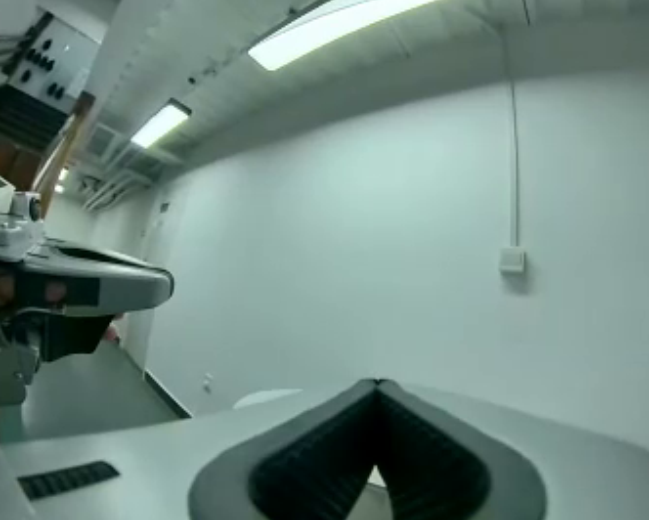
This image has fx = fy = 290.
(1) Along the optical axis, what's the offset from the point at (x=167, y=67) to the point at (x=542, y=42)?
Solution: Depth difference is -1.1 meters.
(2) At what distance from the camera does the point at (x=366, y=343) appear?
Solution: Depth: 1.2 meters.
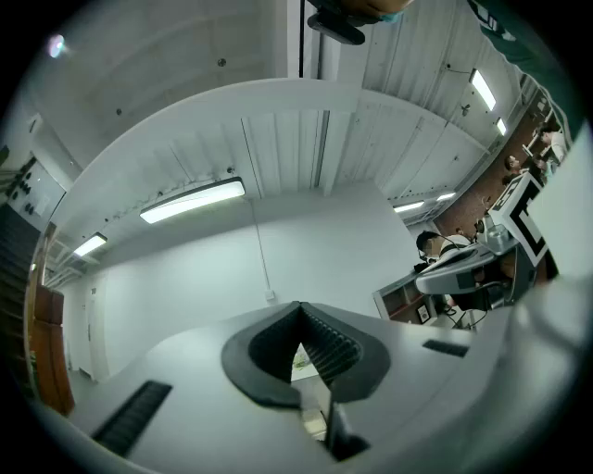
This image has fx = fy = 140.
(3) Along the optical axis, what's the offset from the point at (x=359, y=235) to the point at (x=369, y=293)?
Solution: Depth difference is -0.3 meters.
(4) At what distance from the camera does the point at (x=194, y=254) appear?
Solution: Depth: 1.4 meters.
